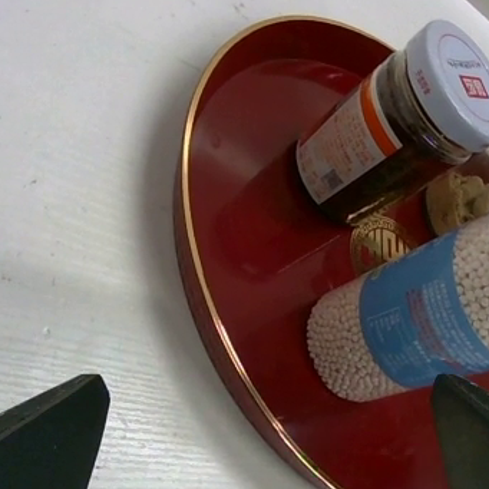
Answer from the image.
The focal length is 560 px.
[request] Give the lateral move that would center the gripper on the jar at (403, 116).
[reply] Right: 5.7 centimeters
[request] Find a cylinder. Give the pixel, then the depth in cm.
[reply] (482, 303), 19.7 centimeters
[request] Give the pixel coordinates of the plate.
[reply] (254, 188)
